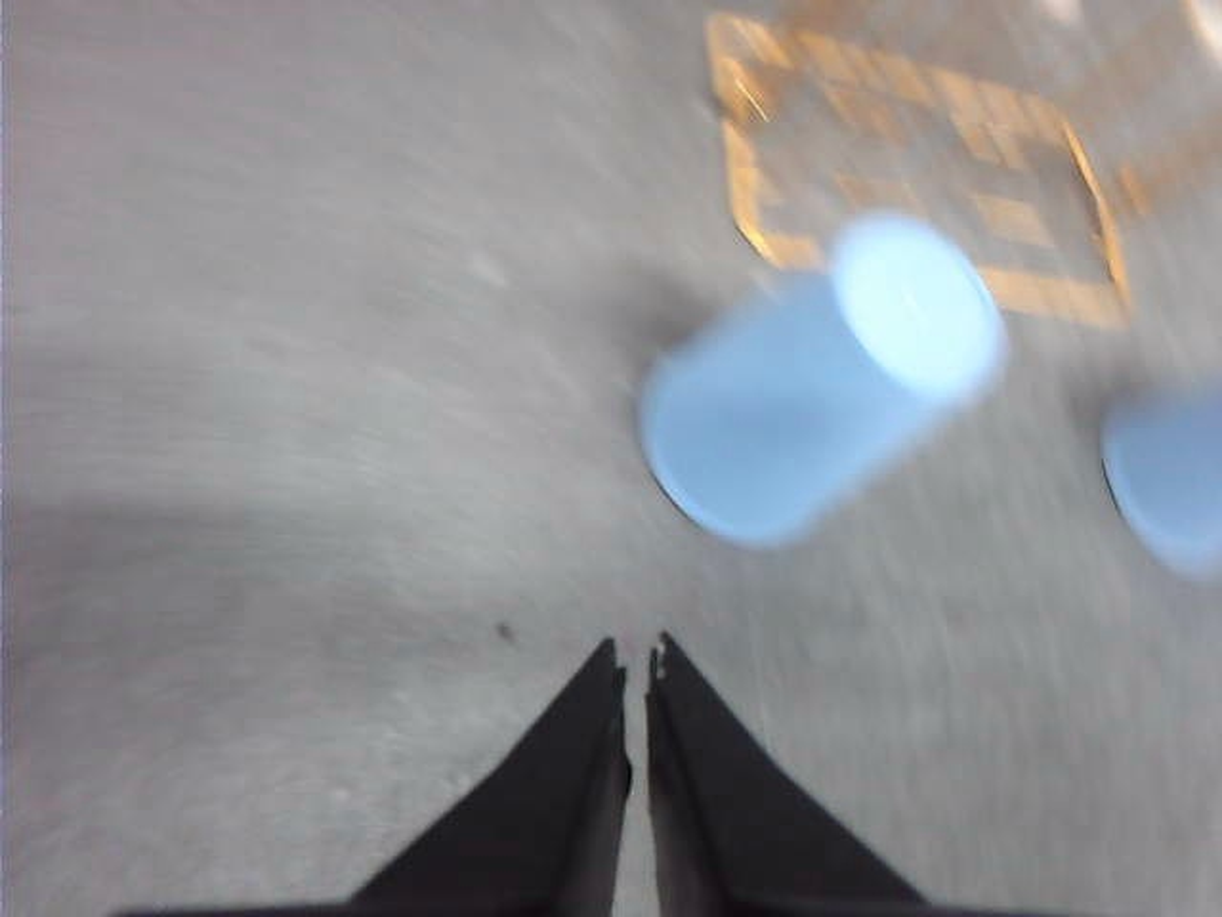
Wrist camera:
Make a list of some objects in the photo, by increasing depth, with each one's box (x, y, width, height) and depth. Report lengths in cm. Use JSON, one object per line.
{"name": "blue cup", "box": [640, 214, 366, 332], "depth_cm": 28.1}
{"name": "blue cup", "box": [1104, 382, 118, 197], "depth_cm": 39.7}

